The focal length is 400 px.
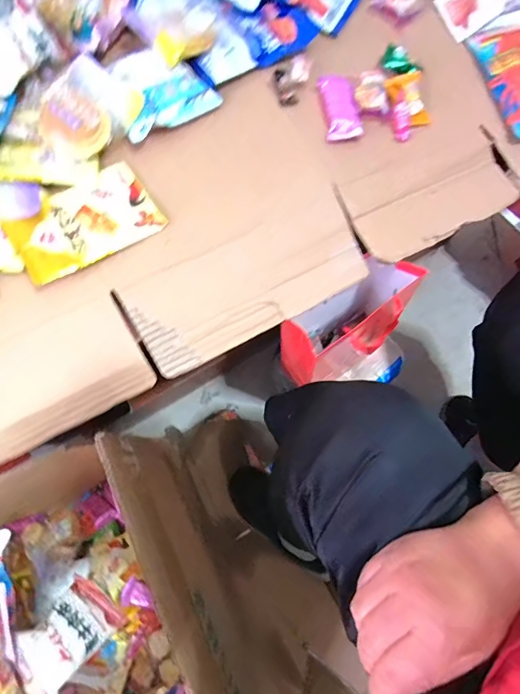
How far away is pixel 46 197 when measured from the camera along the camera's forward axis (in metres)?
0.456

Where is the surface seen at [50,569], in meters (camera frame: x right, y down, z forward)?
(-0.376, 0.398, 0.719)

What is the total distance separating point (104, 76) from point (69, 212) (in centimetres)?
16.9

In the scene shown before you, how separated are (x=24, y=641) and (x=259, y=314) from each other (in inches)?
14.91

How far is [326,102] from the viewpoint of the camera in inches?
19.79

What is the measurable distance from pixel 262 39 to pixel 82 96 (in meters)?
0.243

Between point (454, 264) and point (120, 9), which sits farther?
point (454, 264)

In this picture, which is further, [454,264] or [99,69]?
[454,264]

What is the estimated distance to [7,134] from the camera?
45.2cm

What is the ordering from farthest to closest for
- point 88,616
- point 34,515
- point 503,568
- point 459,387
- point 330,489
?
1. point 459,387
2. point 34,515
3. point 88,616
4. point 330,489
5. point 503,568

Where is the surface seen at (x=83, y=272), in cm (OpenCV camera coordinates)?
(-19.0, -8.0, 43.2)

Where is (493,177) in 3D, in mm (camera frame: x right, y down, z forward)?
(298, -216, 512)

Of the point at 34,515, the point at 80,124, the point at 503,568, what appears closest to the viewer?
the point at 503,568

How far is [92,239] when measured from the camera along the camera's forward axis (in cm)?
43.9

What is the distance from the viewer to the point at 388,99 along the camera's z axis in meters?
0.509

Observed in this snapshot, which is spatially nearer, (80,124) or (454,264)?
(80,124)

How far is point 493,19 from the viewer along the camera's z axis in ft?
1.794

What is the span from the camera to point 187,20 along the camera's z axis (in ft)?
1.615

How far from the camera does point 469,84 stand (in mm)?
534

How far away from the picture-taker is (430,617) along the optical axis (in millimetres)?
264

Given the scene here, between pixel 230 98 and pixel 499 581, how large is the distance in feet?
1.836

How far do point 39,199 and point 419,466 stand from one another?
0.481 metres

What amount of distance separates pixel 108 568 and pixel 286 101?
798mm
